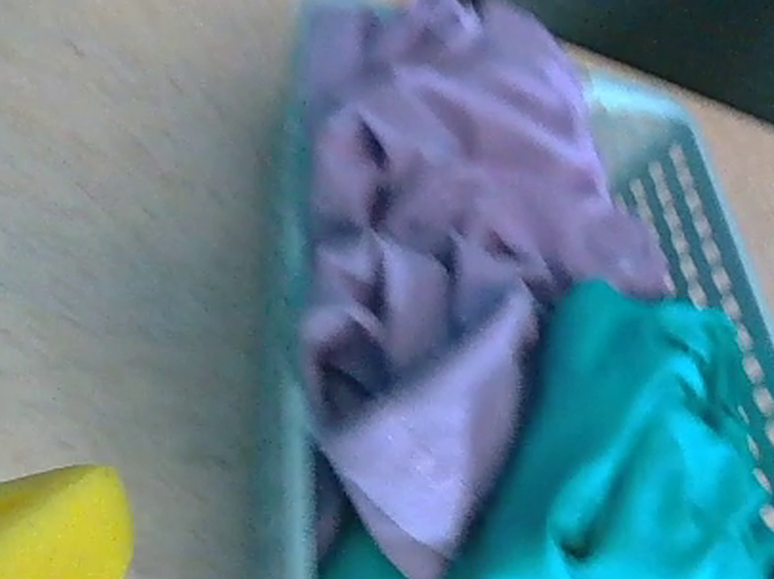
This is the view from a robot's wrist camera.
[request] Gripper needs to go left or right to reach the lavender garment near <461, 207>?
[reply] left
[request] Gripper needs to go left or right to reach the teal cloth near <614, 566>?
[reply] right
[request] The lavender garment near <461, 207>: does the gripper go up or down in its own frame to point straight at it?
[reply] down
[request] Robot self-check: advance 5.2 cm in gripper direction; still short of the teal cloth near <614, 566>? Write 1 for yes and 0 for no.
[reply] 1
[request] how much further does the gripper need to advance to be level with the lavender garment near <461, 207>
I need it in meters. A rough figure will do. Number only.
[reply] 0.15
